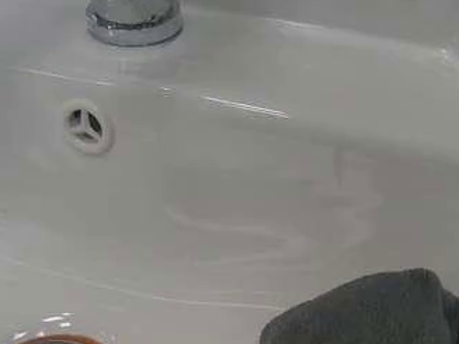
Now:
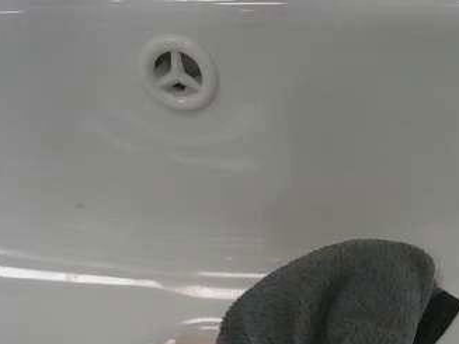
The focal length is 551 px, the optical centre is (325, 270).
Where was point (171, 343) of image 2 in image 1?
[42, 334]
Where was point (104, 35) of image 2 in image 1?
[38, 89]
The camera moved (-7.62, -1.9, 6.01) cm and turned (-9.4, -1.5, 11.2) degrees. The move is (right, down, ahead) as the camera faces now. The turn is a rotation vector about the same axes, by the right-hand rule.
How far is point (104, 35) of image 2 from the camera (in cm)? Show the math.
In image 1: (38, 89)
Lens distortion: small
Corrected for the turn = (38, 89) rotated by (9.4, 1.5, -11.2) degrees = (-1, 49)
Disparity in x = -1 - 104 = -105 px
Pixels from centre = -1 - 325 = -326 px
Depth = (focal length * move right - pixels from centre * move ahead) / disparity = (551 * (-7.62) - (-326) * 6.01) / (-105) = (-4198.62 - (-1959.26)) / (-105) = -2239.36 / (-105) = 21.3 cm
